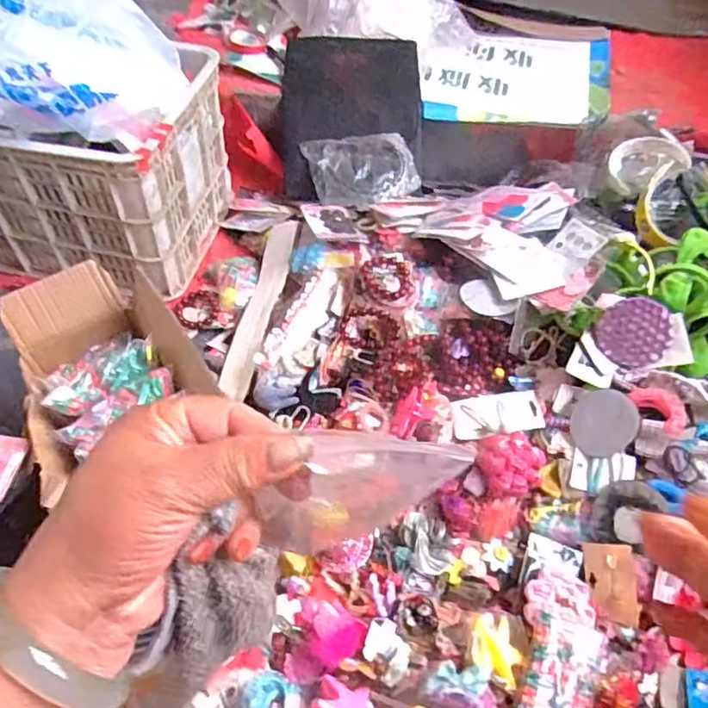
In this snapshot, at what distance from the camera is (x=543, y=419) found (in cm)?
87.9

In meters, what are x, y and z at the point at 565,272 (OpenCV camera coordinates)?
(0.330, -0.127, 0.946)

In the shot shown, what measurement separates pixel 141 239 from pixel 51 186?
0.15 meters

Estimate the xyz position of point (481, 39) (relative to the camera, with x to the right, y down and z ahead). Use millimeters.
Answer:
(293, -721, 1387)

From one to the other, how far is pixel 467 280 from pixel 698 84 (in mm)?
754

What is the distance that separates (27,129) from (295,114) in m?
0.51

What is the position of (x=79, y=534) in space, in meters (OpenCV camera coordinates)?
(-0.103, 0.068, 0.228)

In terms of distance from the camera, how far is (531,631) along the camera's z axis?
2.425 ft

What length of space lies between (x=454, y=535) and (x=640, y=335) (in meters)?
0.38

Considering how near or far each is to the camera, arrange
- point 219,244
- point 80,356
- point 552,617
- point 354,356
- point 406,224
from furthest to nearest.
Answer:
point 219,244
point 406,224
point 354,356
point 80,356
point 552,617

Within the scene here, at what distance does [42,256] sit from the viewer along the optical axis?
3.558 feet

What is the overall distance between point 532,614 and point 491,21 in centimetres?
130.2

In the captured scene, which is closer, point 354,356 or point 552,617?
point 552,617

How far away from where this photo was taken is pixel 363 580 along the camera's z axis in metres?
0.78

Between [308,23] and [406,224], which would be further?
[308,23]

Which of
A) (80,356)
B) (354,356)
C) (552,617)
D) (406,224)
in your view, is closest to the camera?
(552,617)

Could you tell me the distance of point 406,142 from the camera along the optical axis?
3.898ft

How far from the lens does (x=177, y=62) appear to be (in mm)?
1009

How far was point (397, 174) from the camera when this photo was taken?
115.0 cm

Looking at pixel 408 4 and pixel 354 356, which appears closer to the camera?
pixel 354 356

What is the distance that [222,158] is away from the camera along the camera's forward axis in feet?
3.89

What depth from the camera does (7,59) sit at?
0.82 meters

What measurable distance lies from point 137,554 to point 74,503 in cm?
3.2
